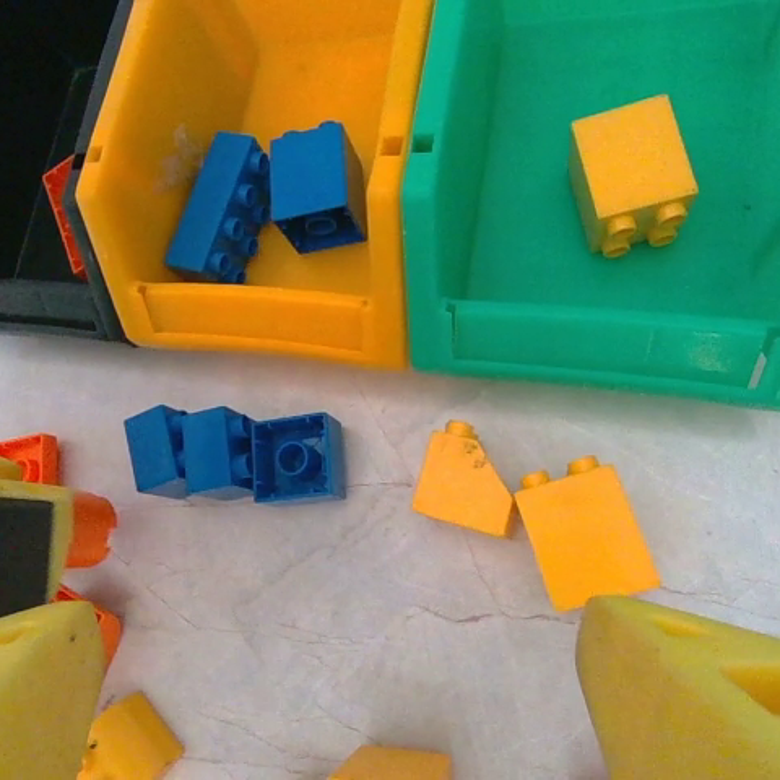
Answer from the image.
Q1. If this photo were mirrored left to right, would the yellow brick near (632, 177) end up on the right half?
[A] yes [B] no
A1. [B]

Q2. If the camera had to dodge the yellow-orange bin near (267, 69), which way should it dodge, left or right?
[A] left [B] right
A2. [B]

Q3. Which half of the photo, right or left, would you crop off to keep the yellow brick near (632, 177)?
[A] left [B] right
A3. [A]

